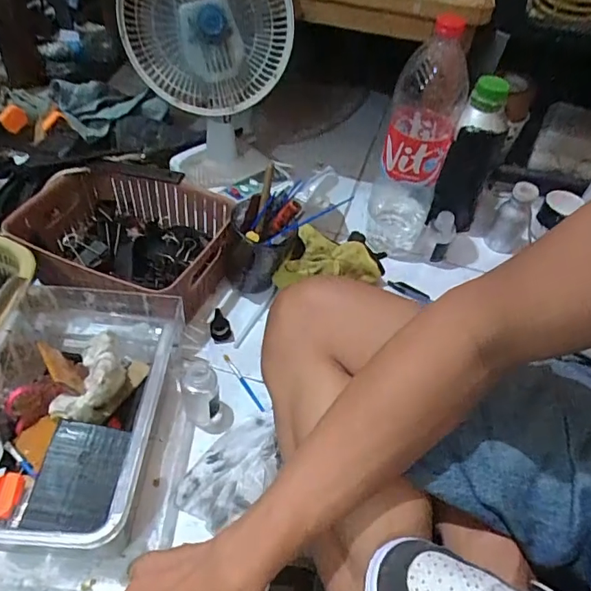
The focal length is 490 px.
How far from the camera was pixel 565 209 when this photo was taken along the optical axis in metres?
0.759

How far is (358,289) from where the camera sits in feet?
1.596

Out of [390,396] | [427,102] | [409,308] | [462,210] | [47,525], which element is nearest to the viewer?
[390,396]

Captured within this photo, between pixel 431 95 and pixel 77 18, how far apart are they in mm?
850

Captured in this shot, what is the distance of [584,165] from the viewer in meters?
0.877

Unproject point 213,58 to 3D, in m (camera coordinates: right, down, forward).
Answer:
(-0.108, -0.312, 0.645)

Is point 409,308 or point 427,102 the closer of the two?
point 409,308

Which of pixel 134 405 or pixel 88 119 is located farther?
pixel 88 119

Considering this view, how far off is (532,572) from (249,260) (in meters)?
0.451

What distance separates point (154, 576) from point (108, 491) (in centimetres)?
8.3

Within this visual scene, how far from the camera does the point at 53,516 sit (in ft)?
1.308

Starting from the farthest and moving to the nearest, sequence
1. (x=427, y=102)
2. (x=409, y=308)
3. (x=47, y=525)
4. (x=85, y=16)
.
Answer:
1. (x=85, y=16)
2. (x=427, y=102)
3. (x=409, y=308)
4. (x=47, y=525)

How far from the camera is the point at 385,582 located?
13.13 inches

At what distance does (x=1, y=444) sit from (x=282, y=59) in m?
0.588

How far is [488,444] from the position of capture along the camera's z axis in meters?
0.388

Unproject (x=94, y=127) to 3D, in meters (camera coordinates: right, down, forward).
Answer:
(-0.335, -0.280, 0.818)

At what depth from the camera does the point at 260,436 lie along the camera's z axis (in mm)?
517

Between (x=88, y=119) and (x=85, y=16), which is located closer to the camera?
(x=88, y=119)

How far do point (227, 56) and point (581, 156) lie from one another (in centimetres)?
64.5

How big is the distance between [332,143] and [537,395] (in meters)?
0.801

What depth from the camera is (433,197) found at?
717 millimetres

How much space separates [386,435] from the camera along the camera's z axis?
1.106ft

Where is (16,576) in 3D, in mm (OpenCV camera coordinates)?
(-250, 252, 439)
